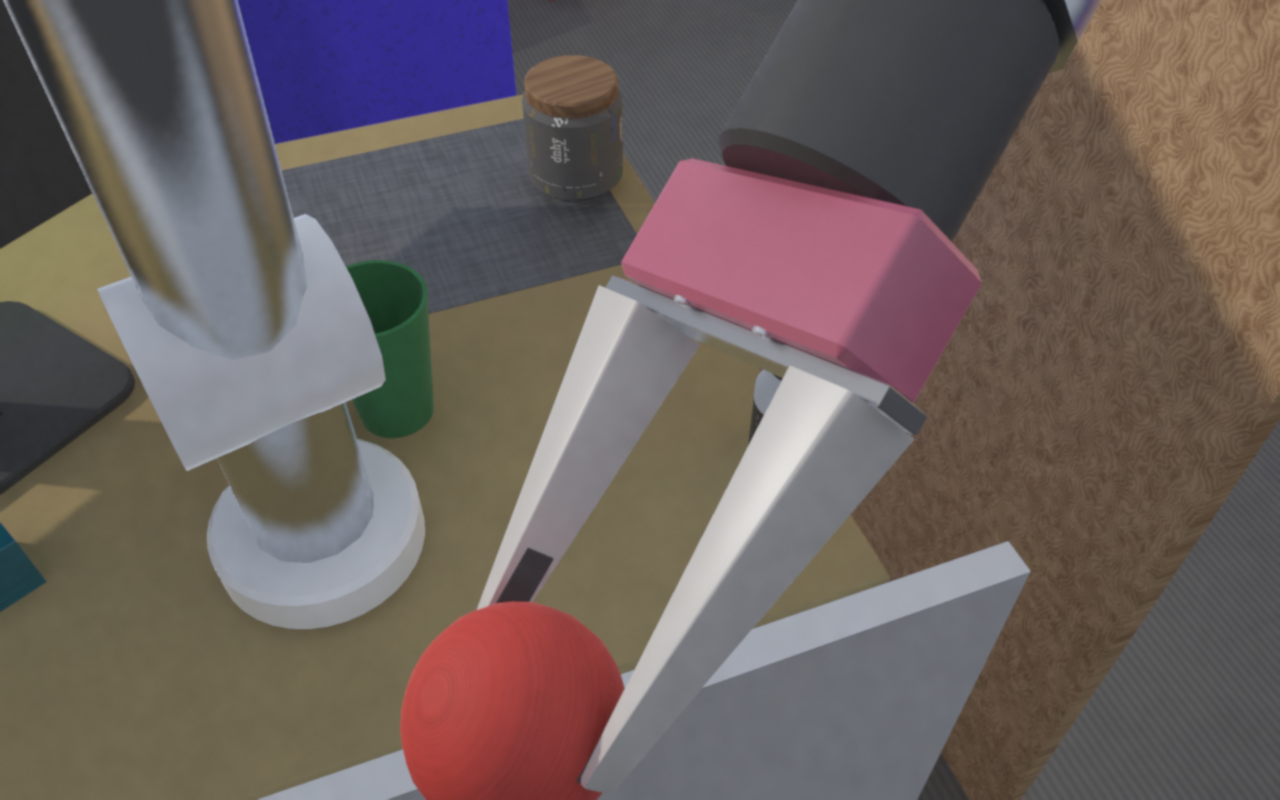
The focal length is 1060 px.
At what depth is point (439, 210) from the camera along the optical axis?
937 millimetres

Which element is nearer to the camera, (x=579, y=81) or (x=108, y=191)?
(x=108, y=191)

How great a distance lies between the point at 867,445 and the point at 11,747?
0.57 metres

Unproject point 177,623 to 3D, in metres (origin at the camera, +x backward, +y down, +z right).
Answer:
(-0.659, 0.139, -0.288)

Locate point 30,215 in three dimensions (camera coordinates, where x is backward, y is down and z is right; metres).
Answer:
(-0.745, -0.130, -0.429)

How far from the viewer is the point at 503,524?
71.0 centimetres

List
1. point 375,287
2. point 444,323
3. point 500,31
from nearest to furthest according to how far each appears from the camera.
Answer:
point 375,287, point 444,323, point 500,31

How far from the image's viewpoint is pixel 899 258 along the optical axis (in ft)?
0.82

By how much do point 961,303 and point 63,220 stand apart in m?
0.89

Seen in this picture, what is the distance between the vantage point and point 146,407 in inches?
30.72

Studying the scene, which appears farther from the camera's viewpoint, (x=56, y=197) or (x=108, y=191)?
(x=56, y=197)

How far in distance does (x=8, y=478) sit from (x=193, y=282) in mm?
365

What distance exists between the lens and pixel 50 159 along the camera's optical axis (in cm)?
74.0

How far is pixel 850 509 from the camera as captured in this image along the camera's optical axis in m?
0.26

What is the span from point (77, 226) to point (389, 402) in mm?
403

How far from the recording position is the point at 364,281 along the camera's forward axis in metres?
0.73

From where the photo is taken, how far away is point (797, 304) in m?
0.26
